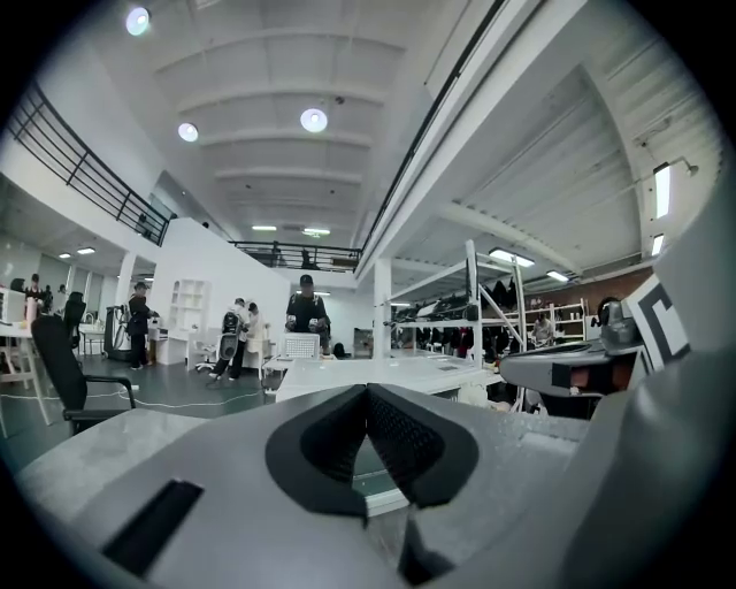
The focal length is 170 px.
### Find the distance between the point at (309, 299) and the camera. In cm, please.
241.8 cm

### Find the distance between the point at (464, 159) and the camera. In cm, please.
107.5 cm

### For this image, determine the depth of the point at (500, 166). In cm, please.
127.5 cm

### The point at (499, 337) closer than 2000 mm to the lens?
Yes

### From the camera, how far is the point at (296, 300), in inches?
93.9 in

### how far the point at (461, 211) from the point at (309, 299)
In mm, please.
2383 mm

